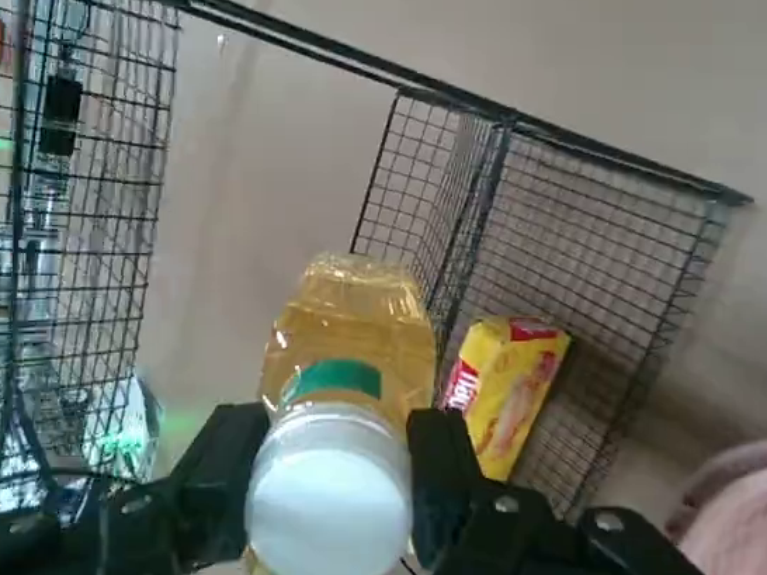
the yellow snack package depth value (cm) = 39.9
